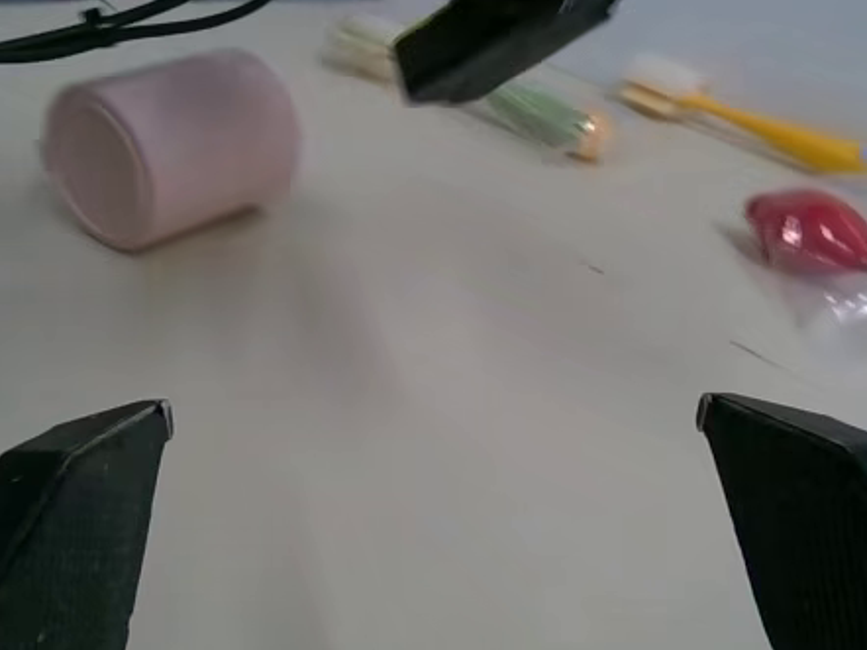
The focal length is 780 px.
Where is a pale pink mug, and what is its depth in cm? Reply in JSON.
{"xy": [173, 146], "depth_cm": 33.8}
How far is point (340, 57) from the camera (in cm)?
65.7
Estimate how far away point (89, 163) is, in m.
0.342
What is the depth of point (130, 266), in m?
0.348
